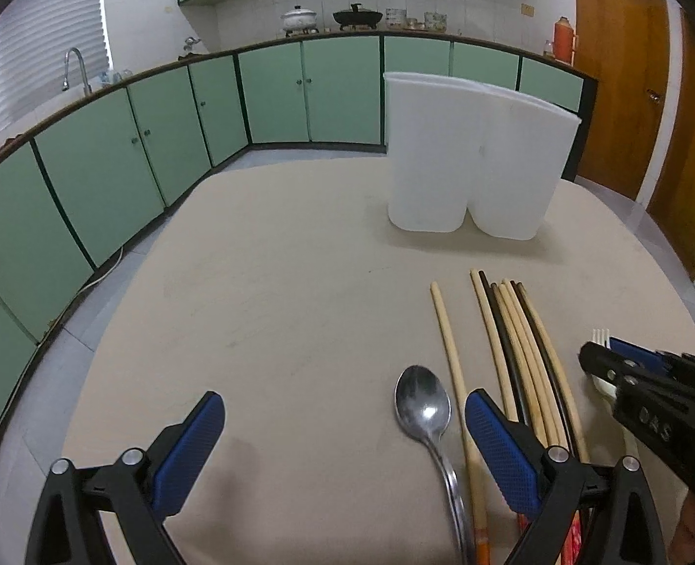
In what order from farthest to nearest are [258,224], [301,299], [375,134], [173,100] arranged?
[375,134], [173,100], [258,224], [301,299]

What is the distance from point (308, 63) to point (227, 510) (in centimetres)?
191.2

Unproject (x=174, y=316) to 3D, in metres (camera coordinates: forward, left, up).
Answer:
(0.185, 0.122, -0.022)

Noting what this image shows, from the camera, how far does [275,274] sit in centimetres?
20.9

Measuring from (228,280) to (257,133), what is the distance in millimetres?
1998

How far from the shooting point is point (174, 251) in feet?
0.786

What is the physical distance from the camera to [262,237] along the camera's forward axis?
24.3 centimetres

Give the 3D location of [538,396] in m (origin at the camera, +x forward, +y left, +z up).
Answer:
(0.132, -0.106, -0.060)

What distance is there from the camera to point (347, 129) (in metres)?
1.664

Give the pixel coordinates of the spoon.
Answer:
(423, 408)

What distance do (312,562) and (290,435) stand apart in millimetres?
64

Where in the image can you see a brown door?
(638,81)

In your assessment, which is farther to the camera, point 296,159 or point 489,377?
point 296,159

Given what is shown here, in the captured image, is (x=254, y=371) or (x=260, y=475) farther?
(x=254, y=371)

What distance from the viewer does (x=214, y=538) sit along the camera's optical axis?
0.089 metres

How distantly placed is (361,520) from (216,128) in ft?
6.385

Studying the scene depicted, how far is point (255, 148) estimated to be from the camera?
1.927m

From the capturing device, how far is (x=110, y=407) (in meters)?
0.133

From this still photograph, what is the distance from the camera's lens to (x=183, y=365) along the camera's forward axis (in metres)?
0.157
